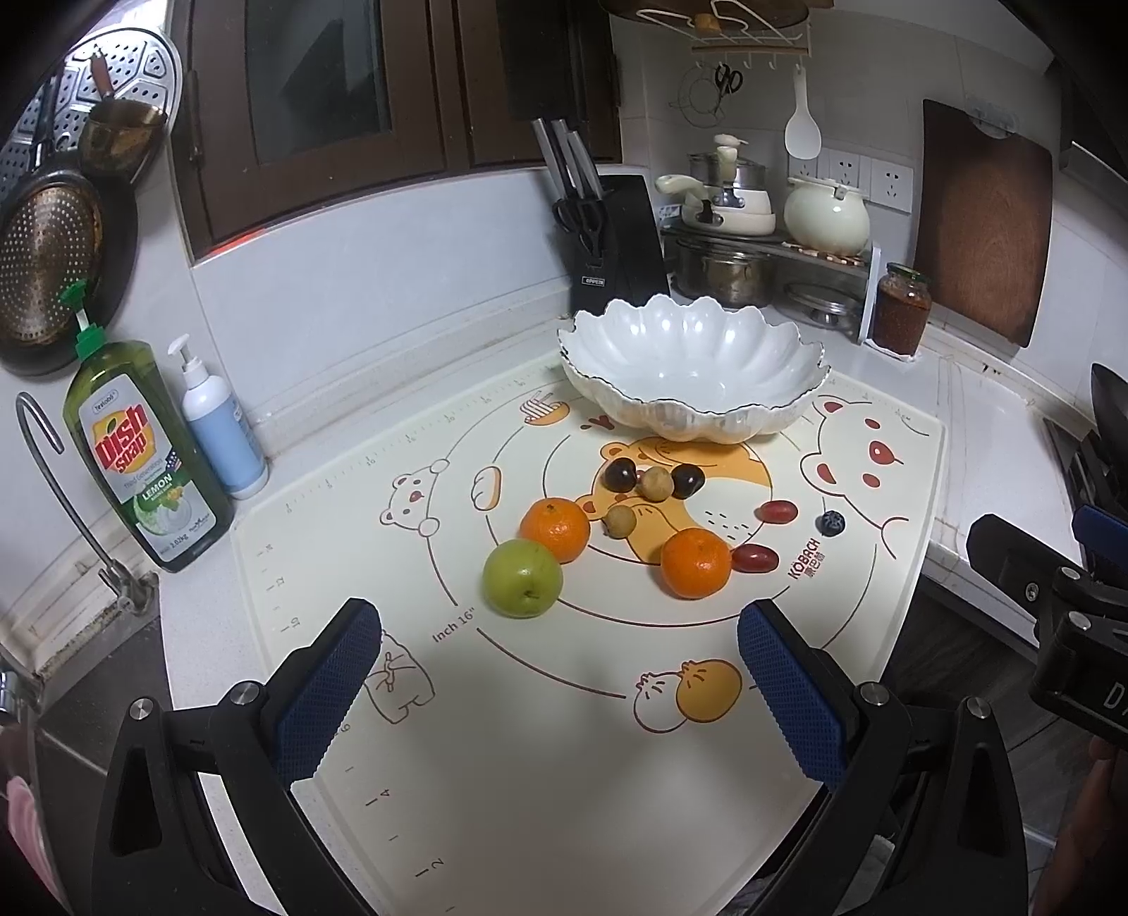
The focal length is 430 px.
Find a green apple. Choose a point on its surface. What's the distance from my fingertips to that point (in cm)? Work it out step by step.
Where the fingertips would meet: at (558, 591), depth ≈ 13.1 cm
Green apple: at (522, 578), depth ≈ 24.4 cm
Forward = object depth - fingertip depth = 24.4 - 13.1 = 11.3 cm
Right of the fingertips ≈ -2.0 cm
Down from the fingertips ≈ 2.3 cm
Straight-line distance = √(forward² + right² + down²) = √(11.3² + (-2.0)² + 2.3²) = 11.7 cm
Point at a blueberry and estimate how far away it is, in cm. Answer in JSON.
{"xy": [832, 522], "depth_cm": 28.3}
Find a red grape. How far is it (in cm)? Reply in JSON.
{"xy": [755, 557], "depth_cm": 26.7}
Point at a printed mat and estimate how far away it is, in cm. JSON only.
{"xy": [536, 776], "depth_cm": 18.8}
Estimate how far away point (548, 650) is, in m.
0.247
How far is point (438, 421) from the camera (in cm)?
45.5
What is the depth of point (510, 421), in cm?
44.3
